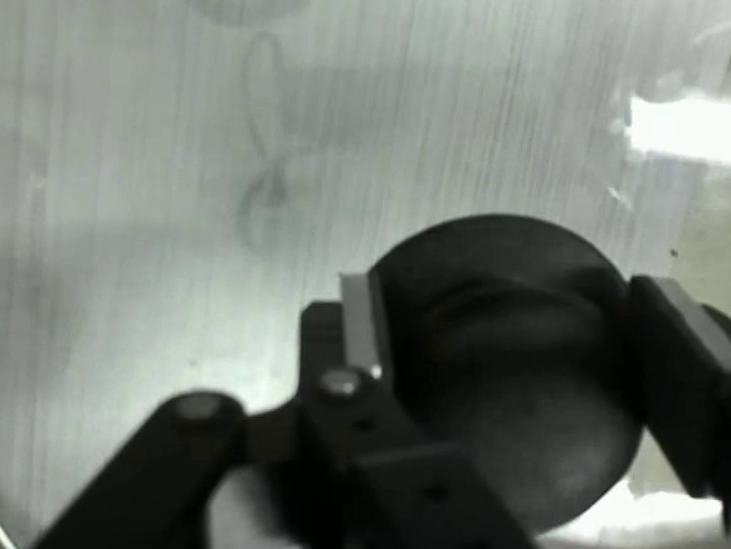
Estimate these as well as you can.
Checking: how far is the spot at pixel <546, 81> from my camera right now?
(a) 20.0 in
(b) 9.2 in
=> (b)
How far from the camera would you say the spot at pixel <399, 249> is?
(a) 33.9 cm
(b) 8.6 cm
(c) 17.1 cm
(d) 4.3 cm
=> (c)
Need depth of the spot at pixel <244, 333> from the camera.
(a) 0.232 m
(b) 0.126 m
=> (a)
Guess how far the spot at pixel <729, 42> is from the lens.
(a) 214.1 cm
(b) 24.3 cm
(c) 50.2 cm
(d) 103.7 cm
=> (b)
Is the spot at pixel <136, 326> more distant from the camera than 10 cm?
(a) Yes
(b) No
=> (a)
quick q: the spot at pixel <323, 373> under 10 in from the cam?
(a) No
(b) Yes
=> (b)
